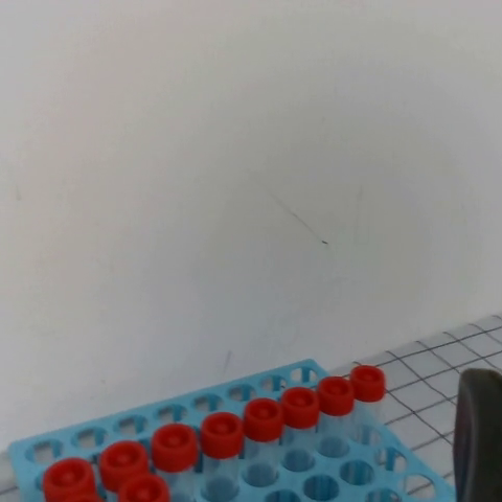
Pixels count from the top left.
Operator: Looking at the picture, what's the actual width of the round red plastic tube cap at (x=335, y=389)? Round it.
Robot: Approximately 3 centimeters.
